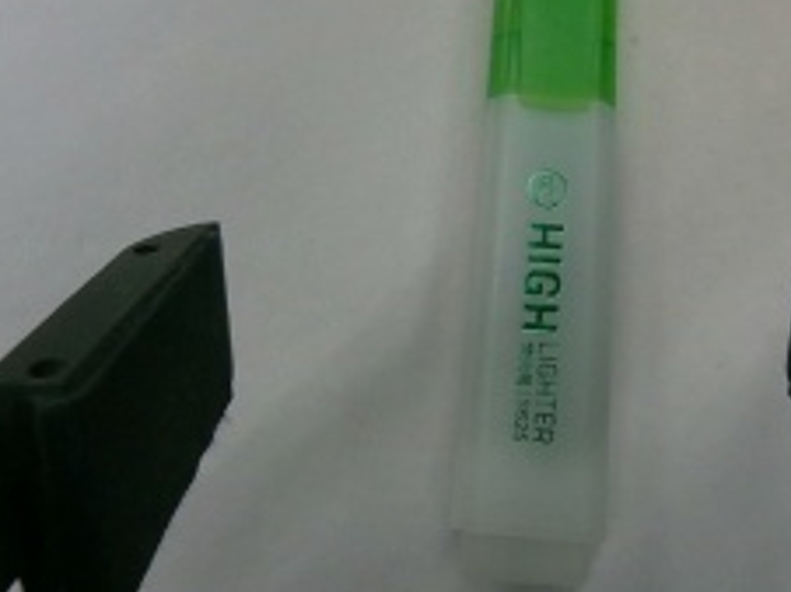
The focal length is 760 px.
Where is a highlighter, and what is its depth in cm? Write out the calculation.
Position in the image: (530, 436)
Opposite edges: (483, 247), (605, 253)
Size in pixels = sqrt((605 - 483)**2 + (253 - 247)**2) = 122 px
Real size ~ 2.1 cm
Distance from the camera = focal length * real size / size in pixels = 760 * 2.1 / 122 = 13.1 cm
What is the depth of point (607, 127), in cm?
13.9
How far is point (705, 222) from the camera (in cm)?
14.6
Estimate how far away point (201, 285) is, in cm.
8.7
